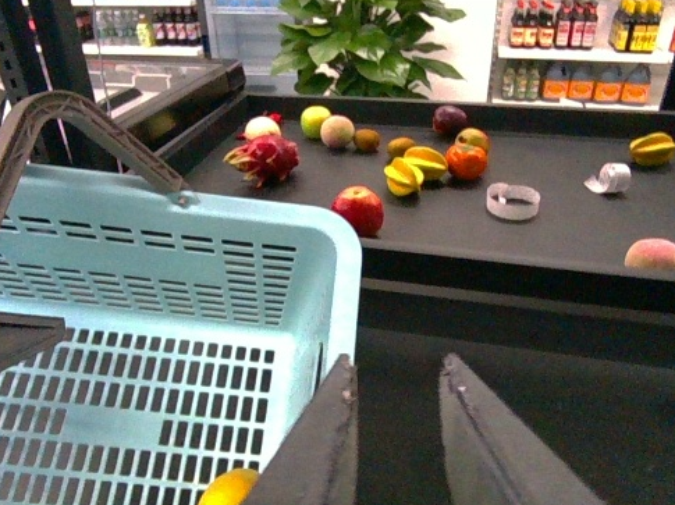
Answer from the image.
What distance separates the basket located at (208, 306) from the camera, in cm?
48.2 cm
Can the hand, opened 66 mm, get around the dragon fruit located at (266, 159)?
No
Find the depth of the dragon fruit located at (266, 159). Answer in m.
1.135 m
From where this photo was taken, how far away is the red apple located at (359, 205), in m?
0.955 m
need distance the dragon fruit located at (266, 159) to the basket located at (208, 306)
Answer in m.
0.692 m
